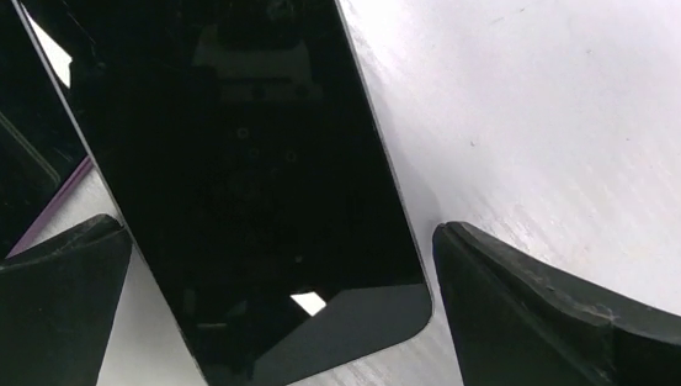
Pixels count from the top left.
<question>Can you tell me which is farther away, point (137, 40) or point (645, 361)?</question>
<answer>Seen from the camera, of point (137, 40) and point (645, 361) the further one is point (137, 40).</answer>
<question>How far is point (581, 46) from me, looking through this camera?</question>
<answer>The photo places point (581, 46) at a depth of 15.4 centimeters.</answer>
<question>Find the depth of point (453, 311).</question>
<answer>Point (453, 311) has a depth from the camera of 14.0 centimeters.</answer>
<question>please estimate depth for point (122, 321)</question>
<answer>Point (122, 321) sits 15.6 centimeters from the camera.</answer>
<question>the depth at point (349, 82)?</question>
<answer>Point (349, 82) is at a depth of 14.1 centimeters.</answer>
